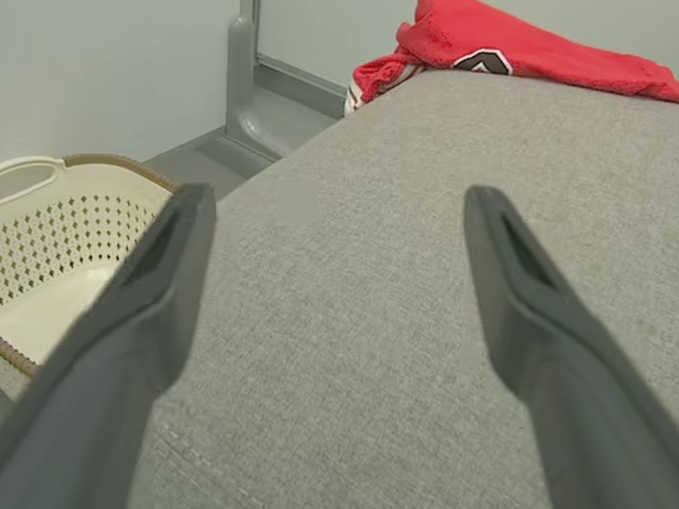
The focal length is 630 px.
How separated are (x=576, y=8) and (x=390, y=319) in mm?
706

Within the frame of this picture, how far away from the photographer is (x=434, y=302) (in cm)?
29.0

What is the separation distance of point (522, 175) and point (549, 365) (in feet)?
1.026

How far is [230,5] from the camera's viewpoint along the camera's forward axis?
802 mm

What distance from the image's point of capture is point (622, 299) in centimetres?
29.9

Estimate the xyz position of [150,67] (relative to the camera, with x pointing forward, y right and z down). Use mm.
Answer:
(743, -235, -232)

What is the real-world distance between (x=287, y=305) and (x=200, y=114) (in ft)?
2.101

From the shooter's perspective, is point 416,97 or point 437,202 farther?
point 416,97

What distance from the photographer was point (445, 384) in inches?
10.29

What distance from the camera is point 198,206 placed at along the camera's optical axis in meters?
0.098

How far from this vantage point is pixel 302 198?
1.146ft

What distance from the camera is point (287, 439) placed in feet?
0.818

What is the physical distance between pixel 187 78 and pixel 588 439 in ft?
2.663

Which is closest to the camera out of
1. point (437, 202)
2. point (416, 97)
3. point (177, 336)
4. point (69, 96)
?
point (177, 336)

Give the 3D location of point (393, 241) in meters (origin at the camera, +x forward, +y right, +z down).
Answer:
(0.322, 0.027, -0.008)

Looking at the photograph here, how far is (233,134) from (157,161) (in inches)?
5.52

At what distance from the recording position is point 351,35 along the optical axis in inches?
40.32

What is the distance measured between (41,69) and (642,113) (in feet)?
1.868

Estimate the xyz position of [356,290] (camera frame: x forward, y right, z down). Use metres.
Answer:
(0.294, 0.007, 0.016)

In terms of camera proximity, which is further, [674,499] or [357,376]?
[357,376]

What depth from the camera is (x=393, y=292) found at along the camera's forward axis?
0.294 meters

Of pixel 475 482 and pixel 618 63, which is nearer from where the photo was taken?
pixel 475 482

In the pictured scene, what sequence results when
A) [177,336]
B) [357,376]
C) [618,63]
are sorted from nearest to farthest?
[177,336] < [357,376] < [618,63]
